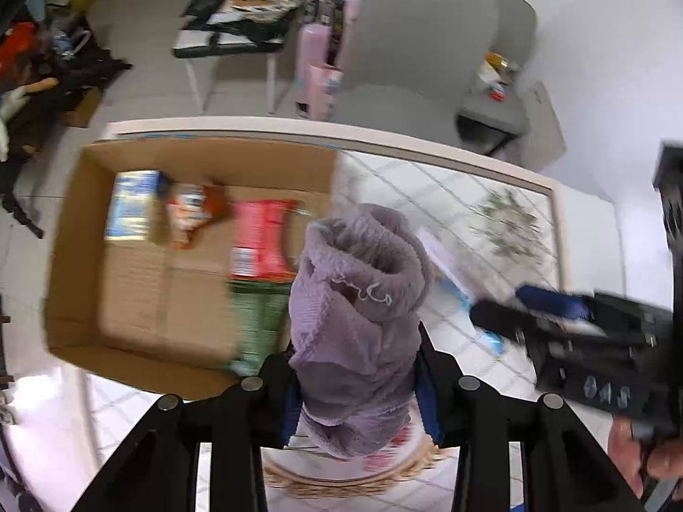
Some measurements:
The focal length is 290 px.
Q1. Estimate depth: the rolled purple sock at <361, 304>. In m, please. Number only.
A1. 0.089

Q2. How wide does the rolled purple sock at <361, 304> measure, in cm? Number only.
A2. 4.5

